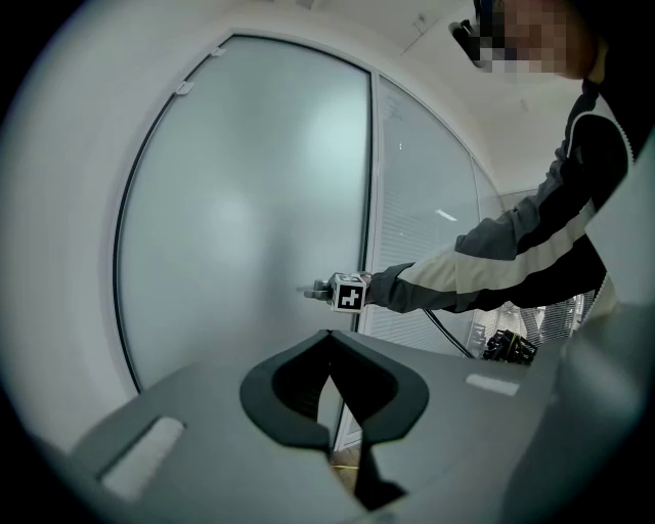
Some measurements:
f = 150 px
For point (342, 212) versus the door at (247, 225), the deeper object is point (342, 212).
Seen from the camera, point (265, 174) lies at a depth of 44.1 centimeters.
From the lens, point (401, 341) is about 62.6 centimeters away.
The camera is separated from point (234, 178) by 40.5 centimeters.
In this image, the depth of point (208, 209) is roughly 37.9 centimeters.
Point (258, 340) sits 44.5 centimeters from the camera.
The camera sees point (348, 264) at a depth of 55.1 centimeters.
